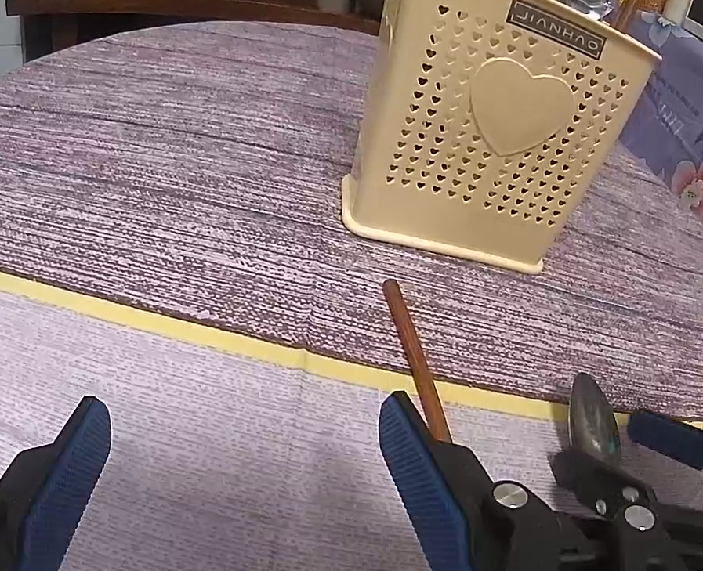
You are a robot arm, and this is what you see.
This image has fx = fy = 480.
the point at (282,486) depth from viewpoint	0.16 metres
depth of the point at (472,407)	0.20 metres
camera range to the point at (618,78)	0.20 metres
